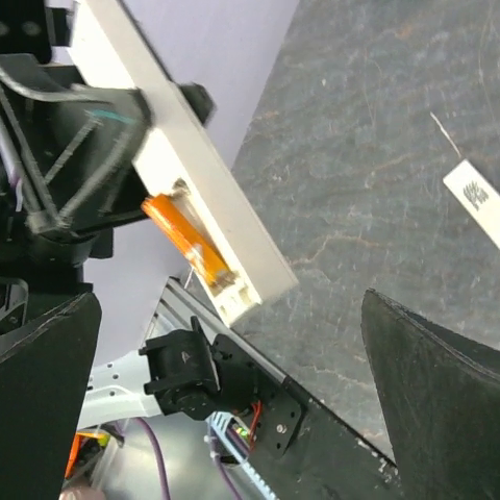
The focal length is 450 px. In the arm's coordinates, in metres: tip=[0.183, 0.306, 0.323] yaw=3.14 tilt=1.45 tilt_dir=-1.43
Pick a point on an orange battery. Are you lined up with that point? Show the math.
Orange battery: at (203, 255)
Going straight down, the gripper lands at: (261, 312)
Gap right in the picture ≈ -0.019 m
Gap up in the picture ≈ 0.026 m
Picture right, in the arm's axes = (cos(yaw), sin(yaw)) = (cos(3.14), sin(3.14)) = (-1.000, 0.002)
Picture up, in the arm's axes = (-sin(yaw), cos(yaw)) = (-0.002, -1.000)
Move = gap right · picture right + gap up · picture up = -0.019 · (-1.000, 0.002) + 0.026 · (-0.002, -1.000) = (0.019, -0.026) m
New position = tip + move = (0.183, 0.306) + (0.019, -0.026) = (0.202, 0.280) m
Length of the move = √(0.019² + (-0.026)²) = 0.032 m
Lined up (within 0.02 m)? 0.032 ≥ 0.02, so no
